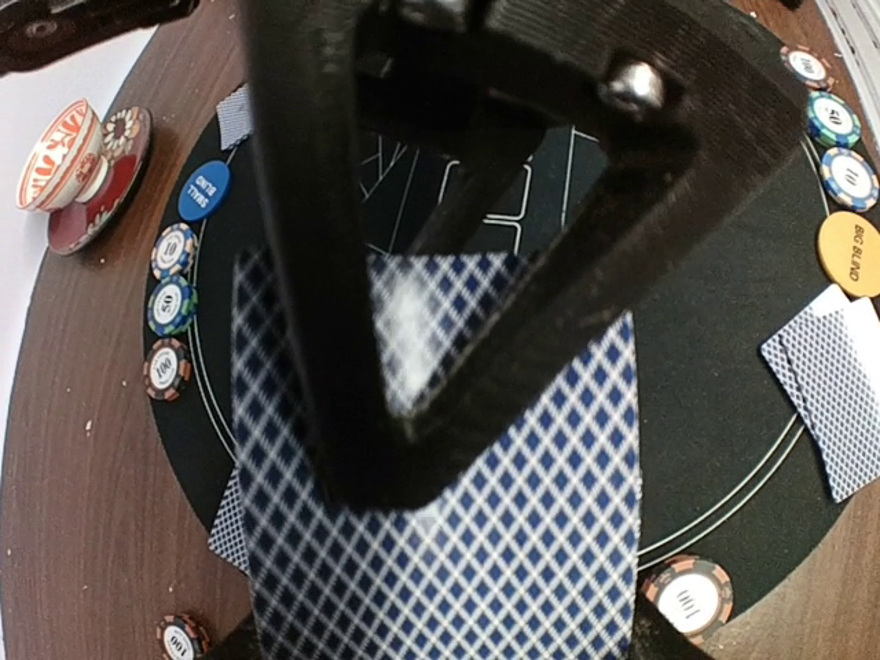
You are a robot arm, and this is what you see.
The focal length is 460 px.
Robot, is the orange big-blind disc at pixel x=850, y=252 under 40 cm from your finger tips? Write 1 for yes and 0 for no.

1

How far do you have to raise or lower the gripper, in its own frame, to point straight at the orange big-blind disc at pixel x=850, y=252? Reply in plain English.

The gripper should go 5.8 cm up.

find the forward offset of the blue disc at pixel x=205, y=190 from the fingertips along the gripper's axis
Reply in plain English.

Estimated 23.6 cm.

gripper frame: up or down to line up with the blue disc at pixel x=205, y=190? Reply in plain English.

Move up.

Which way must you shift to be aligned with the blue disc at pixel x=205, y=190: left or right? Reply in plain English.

I'd say left.

